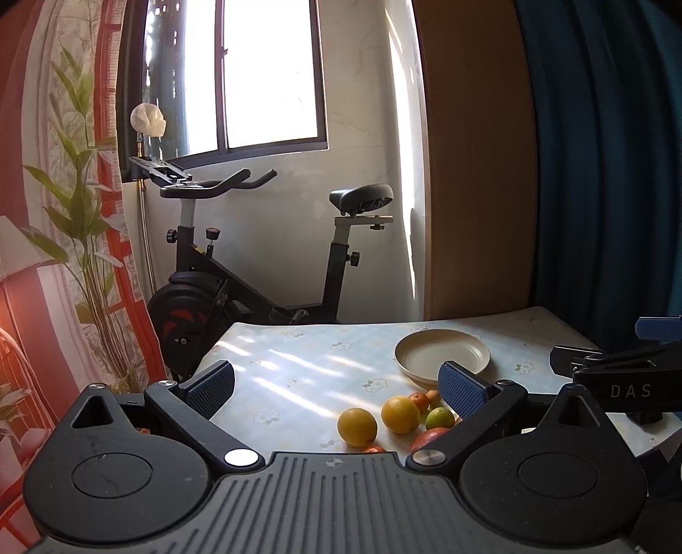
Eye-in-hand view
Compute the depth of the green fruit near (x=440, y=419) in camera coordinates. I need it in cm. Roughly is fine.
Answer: 43 cm
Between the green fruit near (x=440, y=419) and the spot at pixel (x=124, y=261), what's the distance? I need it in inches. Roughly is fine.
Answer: 36 in
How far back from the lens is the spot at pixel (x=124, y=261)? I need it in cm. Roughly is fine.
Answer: 80 cm
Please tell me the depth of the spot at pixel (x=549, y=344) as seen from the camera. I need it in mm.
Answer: 623 mm
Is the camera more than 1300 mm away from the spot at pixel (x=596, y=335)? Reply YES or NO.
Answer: NO
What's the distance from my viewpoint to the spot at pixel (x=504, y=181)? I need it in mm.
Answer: 719 mm
